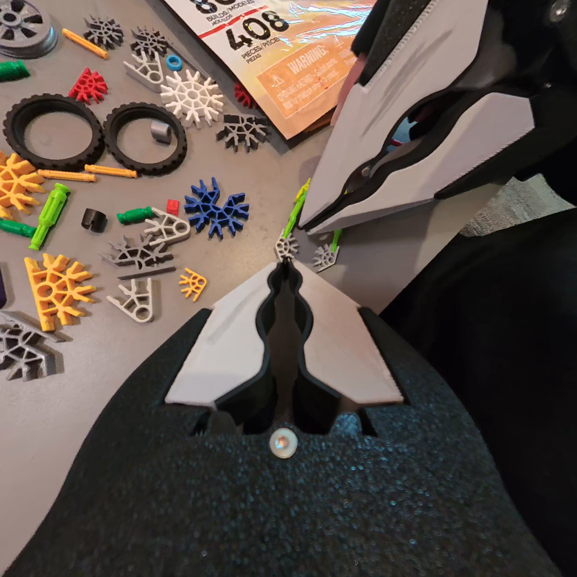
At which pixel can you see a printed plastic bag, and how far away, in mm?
[296, 47], 165 mm

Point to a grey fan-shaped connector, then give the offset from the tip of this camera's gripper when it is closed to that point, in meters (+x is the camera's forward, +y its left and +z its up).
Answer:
[285, 246], offset (0.004, 0.002, 0.011)

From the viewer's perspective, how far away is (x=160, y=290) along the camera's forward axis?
0.14 meters

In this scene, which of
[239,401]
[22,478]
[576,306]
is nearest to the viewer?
[239,401]

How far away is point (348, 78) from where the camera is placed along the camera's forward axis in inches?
4.36

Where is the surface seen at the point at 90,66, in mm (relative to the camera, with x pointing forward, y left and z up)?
(148, 121, 136)

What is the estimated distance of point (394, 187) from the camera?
11.3 centimetres

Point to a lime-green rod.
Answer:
(296,206)

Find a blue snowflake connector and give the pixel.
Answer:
(217, 209)

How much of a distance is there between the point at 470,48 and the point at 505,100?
24 mm

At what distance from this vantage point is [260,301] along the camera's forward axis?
99 millimetres

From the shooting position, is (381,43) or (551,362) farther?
(551,362)

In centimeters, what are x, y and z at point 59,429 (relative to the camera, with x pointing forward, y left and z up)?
(11.5, 10.9, -6.7)

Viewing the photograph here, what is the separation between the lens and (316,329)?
0.09 meters

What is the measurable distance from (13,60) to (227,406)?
0.23m

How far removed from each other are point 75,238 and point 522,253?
0.935 feet

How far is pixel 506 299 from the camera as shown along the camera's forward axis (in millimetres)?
159

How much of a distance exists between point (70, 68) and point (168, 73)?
2.16 inches

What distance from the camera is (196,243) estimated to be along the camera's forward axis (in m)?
0.14

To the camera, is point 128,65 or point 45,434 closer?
point 45,434

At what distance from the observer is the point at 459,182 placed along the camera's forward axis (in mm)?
109
